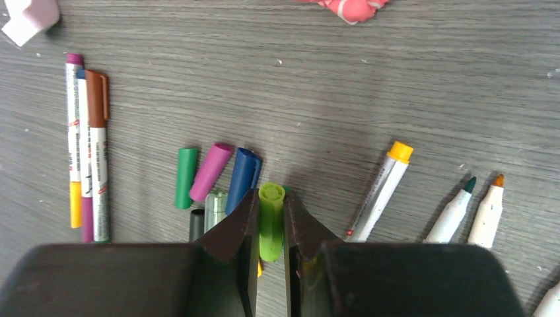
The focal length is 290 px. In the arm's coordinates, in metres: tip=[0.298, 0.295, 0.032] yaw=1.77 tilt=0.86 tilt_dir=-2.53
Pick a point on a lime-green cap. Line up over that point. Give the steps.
Lime-green cap: at (271, 221)
Going straight down, the gripper lands at: (283, 190)
Offset right in the image ~ 0.010 m, after correcting for the viewing angle (in raw pixels, the point is left of the landing spot)
Offset up in the image ~ -0.006 m
Image right, in the arm's axes = (cos(yaw), sin(yaw)) = (cos(1.77), sin(1.77)) = (-0.198, 0.980)
Image up, in the arm's axes = (-sin(yaw), cos(yaw)) = (-0.980, -0.198)
Move = offset right * image right + offset up * image up = 0.010 * (-0.198, 0.980) + (-0.006) * (-0.980, -0.198) = (0.004, 0.011) m
Target = tip + move = (0.298, 0.295) + (0.004, 0.011) = (0.302, 0.306) m
Distance to move = sqrt(0.004**2 + 0.011**2) = 0.012 m
Lined up before the move (within 0.02 m)? 0.012 < 0.02, so yes
